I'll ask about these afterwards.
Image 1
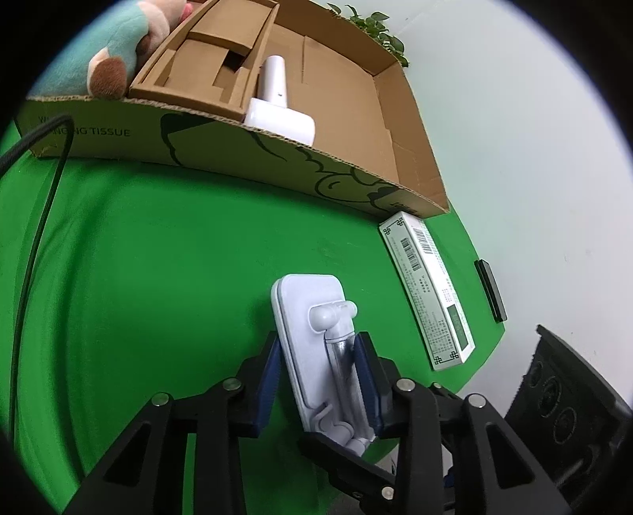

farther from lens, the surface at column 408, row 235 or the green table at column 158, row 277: the surface at column 408, row 235
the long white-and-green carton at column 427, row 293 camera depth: 23.4 cm
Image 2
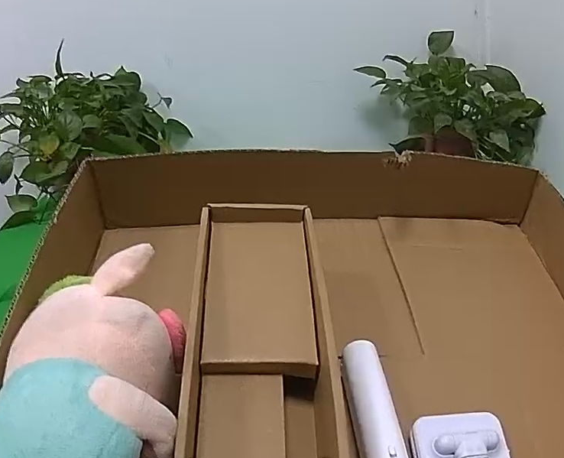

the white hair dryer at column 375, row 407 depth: 25.3 cm
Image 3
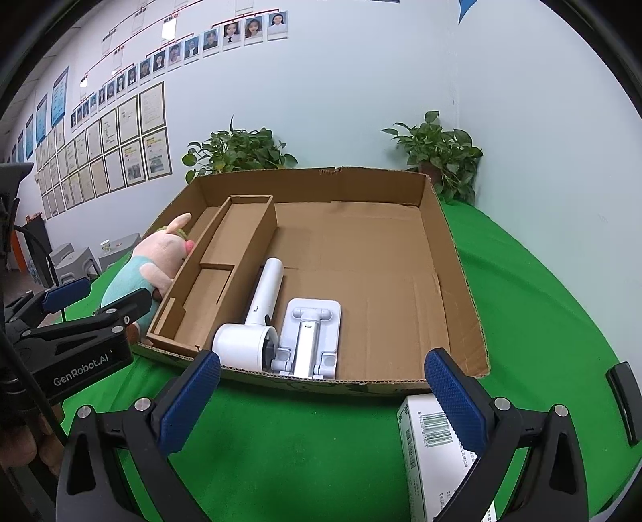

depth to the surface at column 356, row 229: 37.3 cm
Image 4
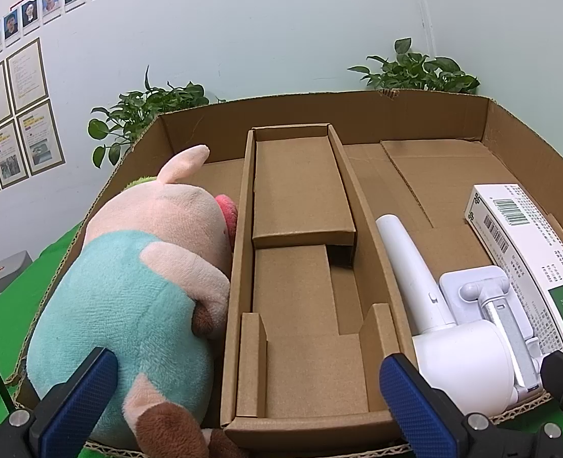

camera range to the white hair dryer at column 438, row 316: 15.4 cm
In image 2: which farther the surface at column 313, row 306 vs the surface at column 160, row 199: the surface at column 160, row 199
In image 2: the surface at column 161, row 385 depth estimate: 22.0 cm
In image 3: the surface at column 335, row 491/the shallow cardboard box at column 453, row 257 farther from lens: the shallow cardboard box at column 453, row 257
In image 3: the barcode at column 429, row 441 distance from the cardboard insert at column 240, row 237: 32.1 cm
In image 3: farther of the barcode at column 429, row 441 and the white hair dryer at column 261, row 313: the white hair dryer
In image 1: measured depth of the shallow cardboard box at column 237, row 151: 14.4 cm
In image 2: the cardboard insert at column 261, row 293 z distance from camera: 30.9 cm
